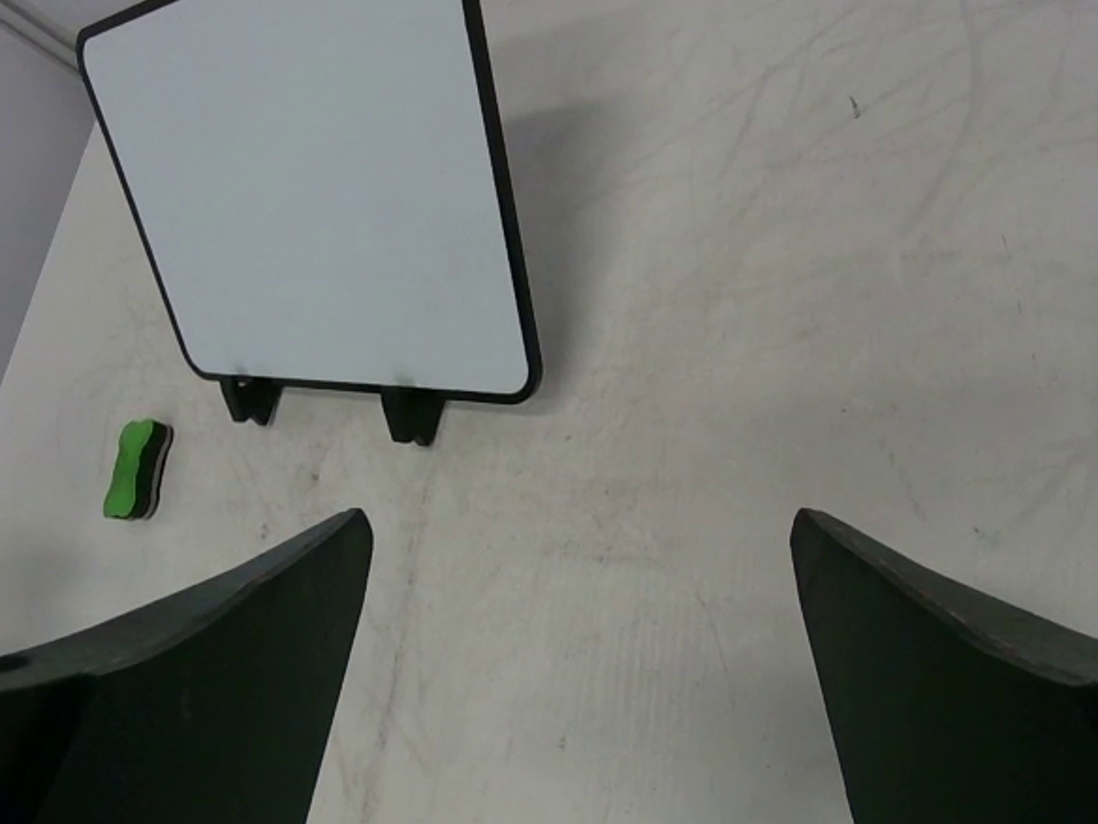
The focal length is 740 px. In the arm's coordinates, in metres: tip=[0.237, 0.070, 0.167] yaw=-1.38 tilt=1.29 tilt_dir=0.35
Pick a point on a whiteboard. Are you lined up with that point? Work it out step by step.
Whiteboard: at (301, 142)
Spot straight below the gripper: (789, 618)
Gap right in the picture ≈ -0.189 m
Gap up in the picture ≈ 0.232 m
Picture right, in the arm's axes = (cos(yaw), sin(yaw)) = (cos(-1.38), sin(-1.38)) = (0.190, -0.982)
Picture up, in the arm's axes = (-sin(yaw), cos(yaw)) = (0.982, 0.190)
Move = gap right × picture right + gap up × picture up = -0.189 × (0.190, -0.982) + 0.232 × (0.982, 0.190) = (0.192, 0.230) m
Target = tip + move = (0.237, 0.070) + (0.192, 0.230) = (0.429, 0.300) m
Distance to move = √(0.192² + 0.230²) = 0.300 m
Lined up (within 0.02 m)? 0.300 ≥ 0.02, so no
